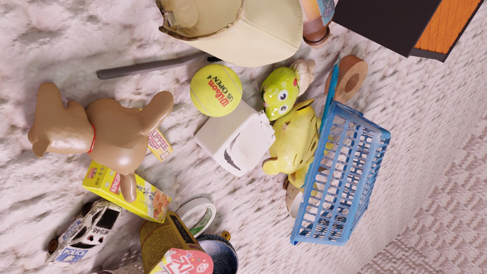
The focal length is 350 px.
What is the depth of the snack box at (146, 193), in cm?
46.1
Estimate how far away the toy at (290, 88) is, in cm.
55.8
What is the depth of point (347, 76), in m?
0.67
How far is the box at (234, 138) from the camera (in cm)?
52.7
